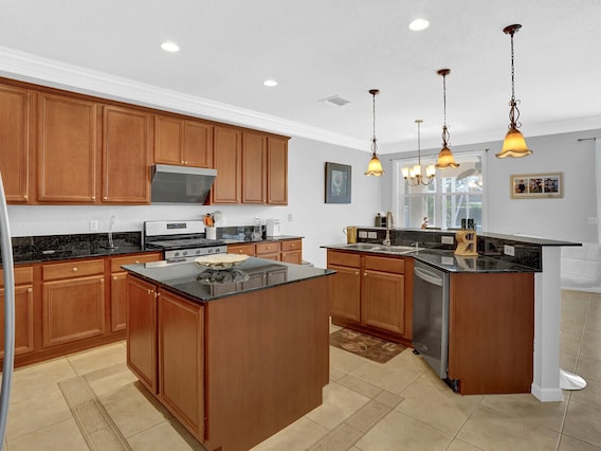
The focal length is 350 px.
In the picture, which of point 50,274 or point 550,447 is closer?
point 550,447

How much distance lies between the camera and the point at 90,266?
3.28 meters

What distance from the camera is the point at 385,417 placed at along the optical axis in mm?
2190

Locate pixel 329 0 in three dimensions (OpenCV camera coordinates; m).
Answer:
(0.20, -1.50, 2.34)

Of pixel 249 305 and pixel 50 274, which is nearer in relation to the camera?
pixel 249 305

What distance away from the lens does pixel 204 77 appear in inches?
147

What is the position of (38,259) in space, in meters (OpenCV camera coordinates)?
(-2.19, 0.29, 3.02)

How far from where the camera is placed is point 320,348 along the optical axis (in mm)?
2260

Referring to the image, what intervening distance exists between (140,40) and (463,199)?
19.3 ft

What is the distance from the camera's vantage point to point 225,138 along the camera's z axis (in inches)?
181

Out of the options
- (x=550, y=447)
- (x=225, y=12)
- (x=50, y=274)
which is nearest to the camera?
(x=550, y=447)

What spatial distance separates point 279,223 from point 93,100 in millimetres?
2810

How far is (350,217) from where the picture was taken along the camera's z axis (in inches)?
272

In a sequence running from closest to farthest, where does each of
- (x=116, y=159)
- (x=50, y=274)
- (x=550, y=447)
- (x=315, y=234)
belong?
(x=550, y=447) → (x=50, y=274) → (x=116, y=159) → (x=315, y=234)

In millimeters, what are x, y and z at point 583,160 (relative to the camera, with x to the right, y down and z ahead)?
(4342, -997, 5217)

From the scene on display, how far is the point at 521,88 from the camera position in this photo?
397 centimetres

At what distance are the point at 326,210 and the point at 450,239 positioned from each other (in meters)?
3.08

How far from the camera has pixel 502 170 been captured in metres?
6.01

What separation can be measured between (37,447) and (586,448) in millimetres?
3003

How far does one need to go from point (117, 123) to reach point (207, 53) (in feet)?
4.19

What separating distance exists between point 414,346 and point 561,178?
4224mm

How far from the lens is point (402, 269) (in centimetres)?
324
